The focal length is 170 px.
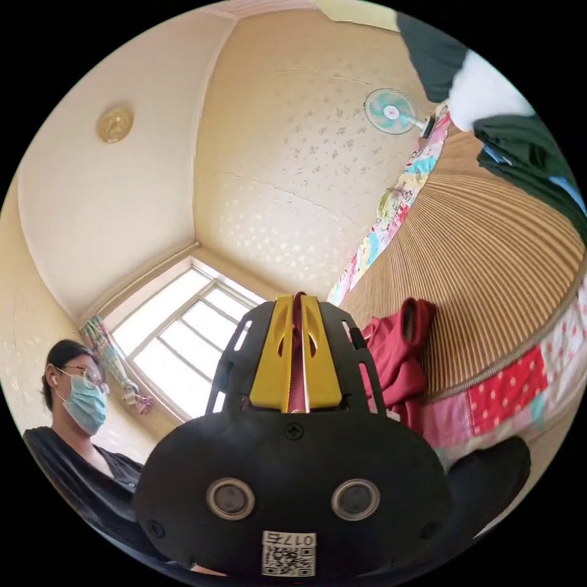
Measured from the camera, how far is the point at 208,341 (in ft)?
6.638

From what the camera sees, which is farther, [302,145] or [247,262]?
[247,262]

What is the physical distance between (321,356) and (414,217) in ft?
2.872

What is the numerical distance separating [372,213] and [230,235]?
195.5 centimetres

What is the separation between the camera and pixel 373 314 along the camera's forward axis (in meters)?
0.640

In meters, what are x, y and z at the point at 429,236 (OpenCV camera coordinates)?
(0.458, -0.211, 0.436)

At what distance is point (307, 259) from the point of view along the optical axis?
2.119m

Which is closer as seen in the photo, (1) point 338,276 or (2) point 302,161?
(2) point 302,161

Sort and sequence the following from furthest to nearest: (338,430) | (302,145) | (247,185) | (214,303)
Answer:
(214,303) → (247,185) → (302,145) → (338,430)

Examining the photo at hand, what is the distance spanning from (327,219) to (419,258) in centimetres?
143.0

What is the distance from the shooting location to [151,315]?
1.986 metres

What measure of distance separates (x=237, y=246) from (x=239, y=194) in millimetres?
795

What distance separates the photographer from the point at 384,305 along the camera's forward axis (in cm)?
58.2

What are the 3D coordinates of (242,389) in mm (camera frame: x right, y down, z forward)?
(-20, 36, 62)

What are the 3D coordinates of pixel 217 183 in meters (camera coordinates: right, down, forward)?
(-1.014, -1.586, 1.876)

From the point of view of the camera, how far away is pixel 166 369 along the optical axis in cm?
162.1

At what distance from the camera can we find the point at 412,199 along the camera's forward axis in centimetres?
70.2

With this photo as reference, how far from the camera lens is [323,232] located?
1802mm

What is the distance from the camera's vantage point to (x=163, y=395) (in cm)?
137.7

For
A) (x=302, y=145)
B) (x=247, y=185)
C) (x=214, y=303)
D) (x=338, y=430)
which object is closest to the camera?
(x=338, y=430)

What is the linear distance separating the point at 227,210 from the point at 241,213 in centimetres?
25.5

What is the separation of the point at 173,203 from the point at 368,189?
2.561 metres

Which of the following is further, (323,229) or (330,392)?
(323,229)
